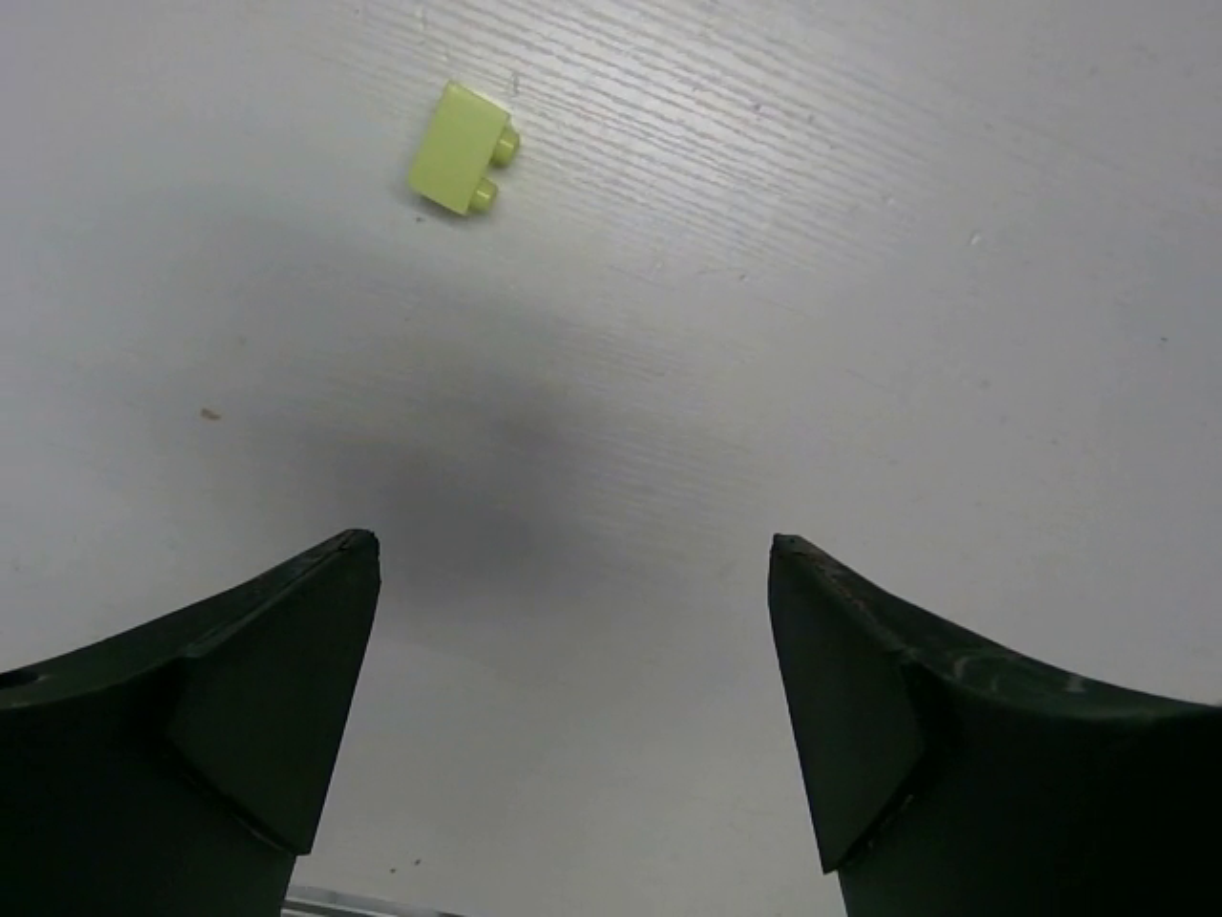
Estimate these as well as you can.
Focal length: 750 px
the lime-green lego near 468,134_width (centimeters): 2
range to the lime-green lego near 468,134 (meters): 0.21
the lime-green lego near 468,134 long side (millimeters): 32
